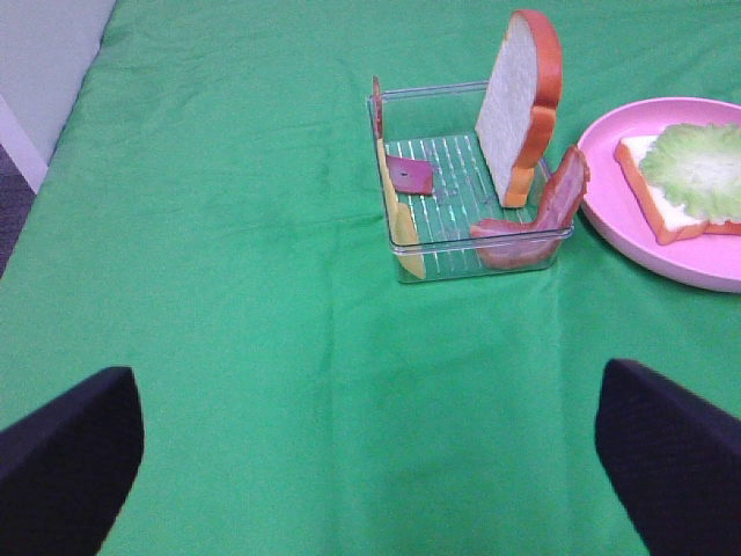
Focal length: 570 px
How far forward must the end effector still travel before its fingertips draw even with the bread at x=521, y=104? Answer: About 0.341 m
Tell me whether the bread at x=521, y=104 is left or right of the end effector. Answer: Right
